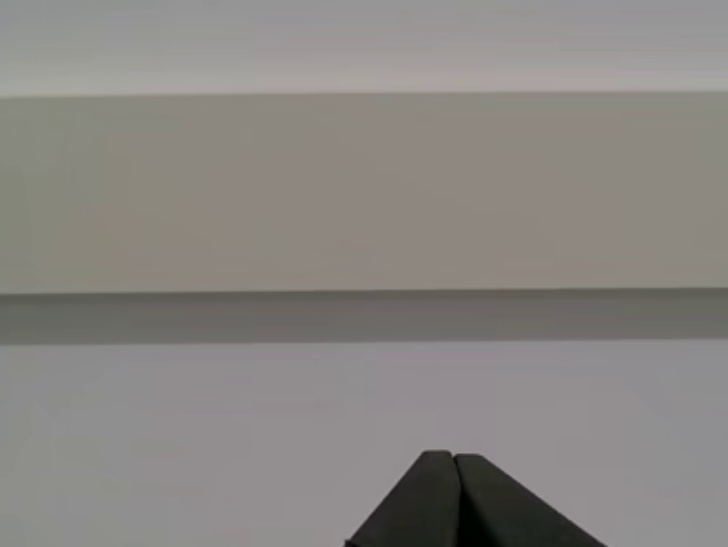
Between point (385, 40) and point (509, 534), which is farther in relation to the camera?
point (385, 40)

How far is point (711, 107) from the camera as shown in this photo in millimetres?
382

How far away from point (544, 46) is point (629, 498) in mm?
285

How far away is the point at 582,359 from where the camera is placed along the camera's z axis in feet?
1.494

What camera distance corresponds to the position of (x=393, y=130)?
392 millimetres

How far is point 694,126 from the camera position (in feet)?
1.267

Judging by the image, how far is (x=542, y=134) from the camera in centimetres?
39.0

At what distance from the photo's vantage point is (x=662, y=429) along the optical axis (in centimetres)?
45.9

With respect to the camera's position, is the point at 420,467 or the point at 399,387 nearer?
the point at 420,467

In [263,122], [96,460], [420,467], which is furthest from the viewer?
[96,460]

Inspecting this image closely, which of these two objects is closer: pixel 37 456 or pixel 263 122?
pixel 263 122

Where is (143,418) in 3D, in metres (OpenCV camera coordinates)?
(-0.142, 0.093, 0.472)

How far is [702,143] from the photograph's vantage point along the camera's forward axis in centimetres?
38.9

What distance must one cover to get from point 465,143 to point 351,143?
0.196 feet

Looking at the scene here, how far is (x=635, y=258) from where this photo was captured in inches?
16.26

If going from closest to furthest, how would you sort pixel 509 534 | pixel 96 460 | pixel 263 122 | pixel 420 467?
pixel 509 534 → pixel 420 467 → pixel 263 122 → pixel 96 460

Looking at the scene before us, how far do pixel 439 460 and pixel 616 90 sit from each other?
328 millimetres

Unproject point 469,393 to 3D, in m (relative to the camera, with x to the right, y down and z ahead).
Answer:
(0.067, 0.076, 0.461)

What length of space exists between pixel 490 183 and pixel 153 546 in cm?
32.3

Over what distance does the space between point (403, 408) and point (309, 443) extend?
2.55 inches

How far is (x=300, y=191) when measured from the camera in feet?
1.329

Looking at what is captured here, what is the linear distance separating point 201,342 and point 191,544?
14.0 centimetres

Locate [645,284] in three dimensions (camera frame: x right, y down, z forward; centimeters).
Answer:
(16.1, 0.7, 41.9)
